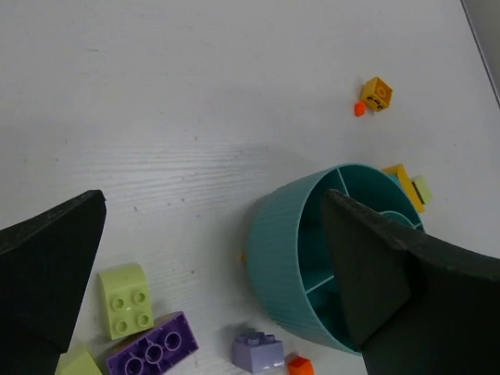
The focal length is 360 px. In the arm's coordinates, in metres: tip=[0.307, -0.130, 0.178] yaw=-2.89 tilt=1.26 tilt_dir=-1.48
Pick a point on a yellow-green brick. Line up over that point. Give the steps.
Yellow-green brick: pixel (125, 299)
Spot straight below the gripper: (122, 240)
Error right in the image ≈ 0.002 m
Error up in the image ≈ -0.045 m
Image right, in the arm's axes = (cos(yaw), sin(yaw)) = (cos(-2.89), sin(-2.89)) = (-0.969, -0.249)
Image up, in the arm's axes = (-sin(yaw), cos(yaw)) = (0.249, -0.969)
Move = error right × image right + error up × image up = 0.002 × (-0.969, -0.249) + (-0.045) × (0.249, -0.969) = (-0.013, 0.043) m
Target = tip + move = (0.307, -0.130) + (-0.013, 0.043) = (0.294, -0.087) m
Distance to move = √((-0.013)² + 0.043²) = 0.045 m
Lined up before moving (within 0.02 m)? 0.045 ≥ 0.02, so no
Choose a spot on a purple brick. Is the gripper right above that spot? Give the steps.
Purple brick: pixel (153, 344)
Spot straight below the gripper: (122, 240)
Error right in the image ≈ 0.022 m
Error up in the image ≈ -0.075 m
Image right, in the arm's axes = (cos(yaw), sin(yaw)) = (cos(-2.89), sin(-2.89)) = (-0.969, -0.249)
Image up, in the arm's axes = (-sin(yaw), cos(yaw)) = (0.249, -0.969)
Move = error right × image right + error up × image up = 0.022 × (-0.969, -0.249) + (-0.075) × (0.249, -0.969) = (-0.040, 0.067) m
Target = tip + move = (0.307, -0.130) + (-0.040, 0.067) = (0.267, -0.063) m
Distance to move = √((-0.040)² + 0.067²) = 0.078 m
Lined up (within 0.02 m)? 0.078 ≥ 0.02, so no
